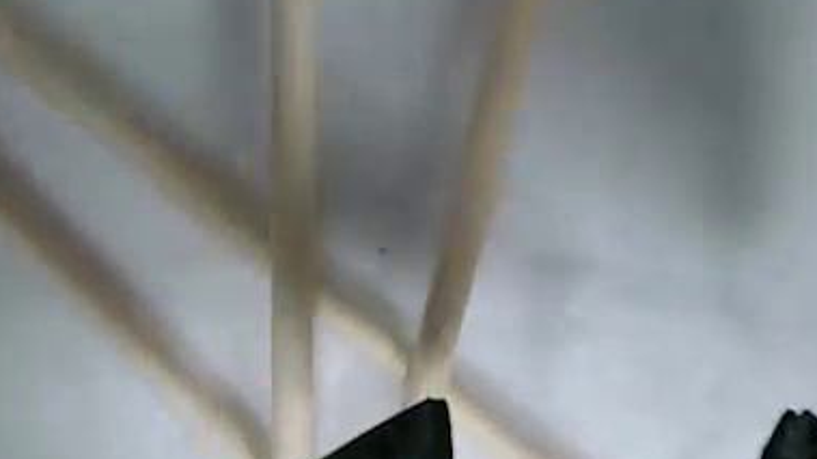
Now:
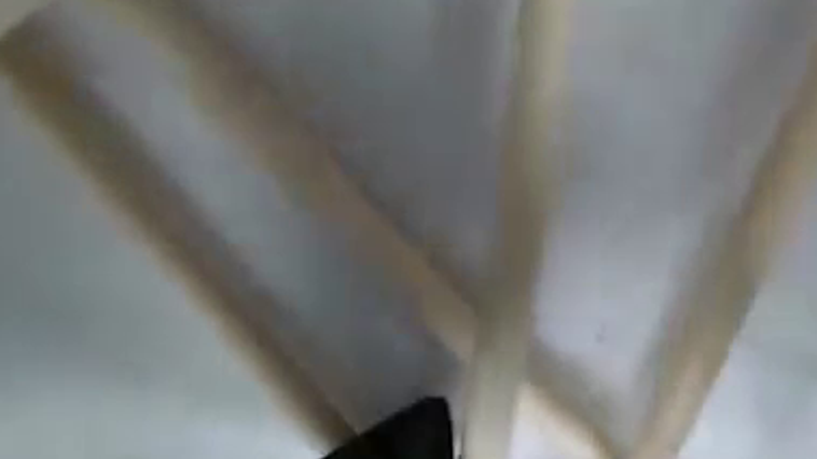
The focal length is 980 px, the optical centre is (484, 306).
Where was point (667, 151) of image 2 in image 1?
[414, 90]
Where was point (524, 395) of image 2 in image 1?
[333, 322]
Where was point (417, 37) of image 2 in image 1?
[199, 10]
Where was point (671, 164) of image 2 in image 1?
[419, 100]
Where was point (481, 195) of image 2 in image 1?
[270, 140]
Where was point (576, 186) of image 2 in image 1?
[347, 126]
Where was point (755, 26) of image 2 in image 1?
out of view
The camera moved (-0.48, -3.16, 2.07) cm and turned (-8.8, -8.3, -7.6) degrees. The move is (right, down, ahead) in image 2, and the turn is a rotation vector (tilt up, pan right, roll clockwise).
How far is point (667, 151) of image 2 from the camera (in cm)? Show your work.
In image 1: (414, 90)
Lens distortion: small
With the camera's turn undone = (414, 90) rotated by (8.8, 8.3, 7.6) degrees = (597, -73)
Disparity in y = -73 - 151 = -224 px
Pixels from centre = -73 - 306 = -379 px
Depth = (focal length * move down - pixels from centre * move ahead) / disparity = (980 * (-3.16) - (-379) * 2.07) / (-224) = (-3096.8 - (-784.53)) / (-224) = -2312.27 / (-224) = 10.3 cm
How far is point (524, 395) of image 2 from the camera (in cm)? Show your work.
In image 1: (333, 322)
Lens distortion: small
With the camera's turn undone = (333, 322) rotated by (8.8, 8.3, 7.6) degrees = (484, 161)
Disparity in y = 161 - 395 = -234 px
Pixels from centre = 161 - 306 = -145 px
Depth = (focal length * move down - pixels from centre * move ahead) / disparity = (980 * (-3.16) - (-145) * 2.07) / (-234) = (-3096.8 - (-300.15)) / (-234) = -2796.65 / (-234) = 12.0 cm
